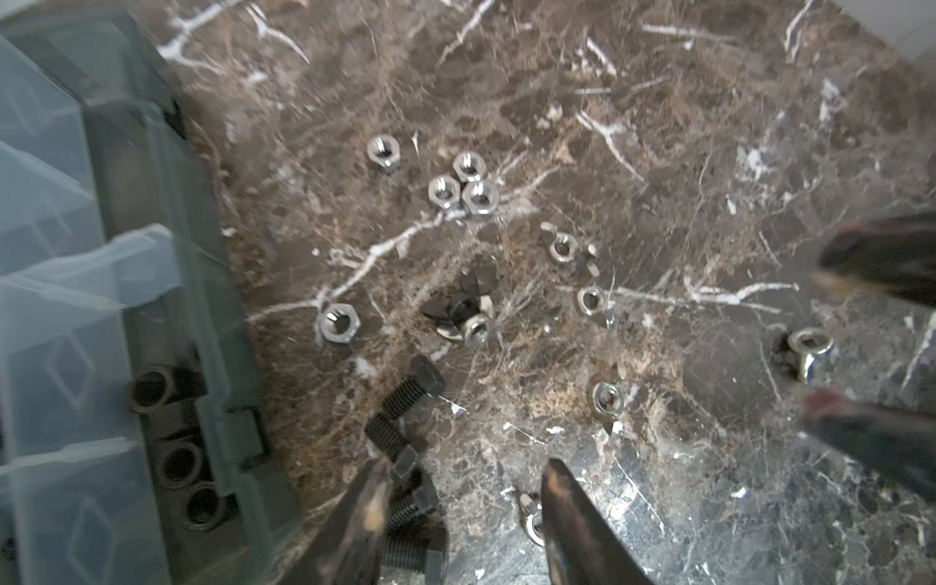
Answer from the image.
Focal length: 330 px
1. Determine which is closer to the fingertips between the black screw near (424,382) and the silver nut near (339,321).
The black screw.
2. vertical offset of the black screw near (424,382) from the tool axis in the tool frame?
Down: 3.2 cm.
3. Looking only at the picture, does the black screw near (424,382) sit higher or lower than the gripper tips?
Higher.
